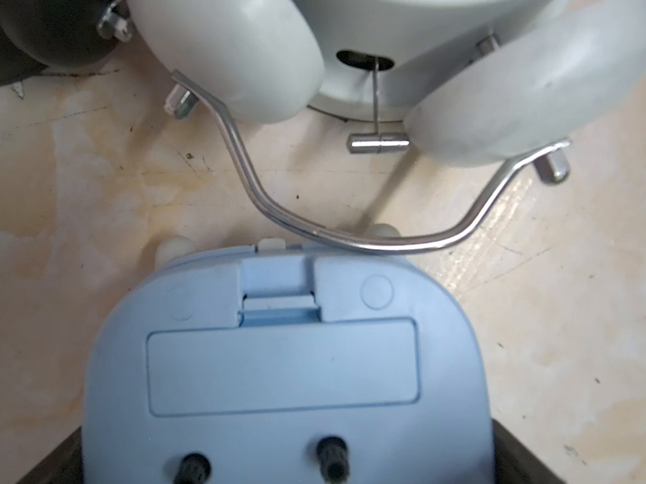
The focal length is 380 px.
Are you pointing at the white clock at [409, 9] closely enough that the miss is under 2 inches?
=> nope
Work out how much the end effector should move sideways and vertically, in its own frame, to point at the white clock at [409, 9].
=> 0.03 meters right, 0.09 meters up
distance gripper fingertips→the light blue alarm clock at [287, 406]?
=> 0.02 meters
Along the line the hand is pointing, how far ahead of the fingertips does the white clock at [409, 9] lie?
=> 0.03 meters
